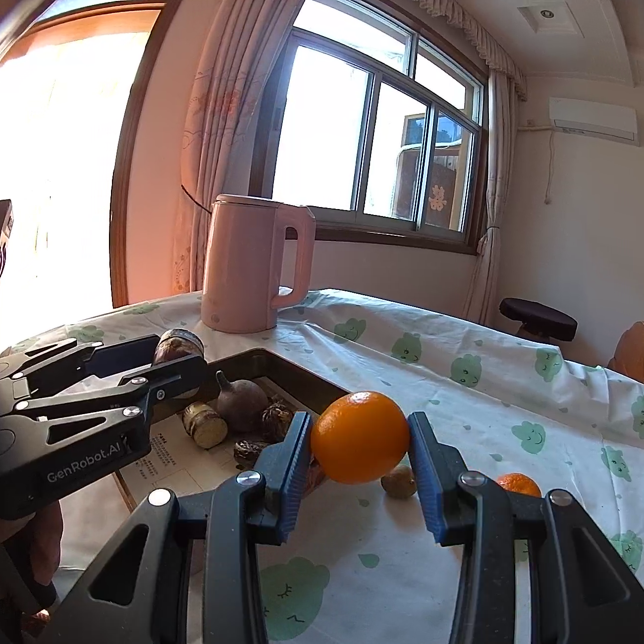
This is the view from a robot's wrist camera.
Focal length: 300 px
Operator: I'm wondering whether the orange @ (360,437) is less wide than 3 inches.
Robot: yes
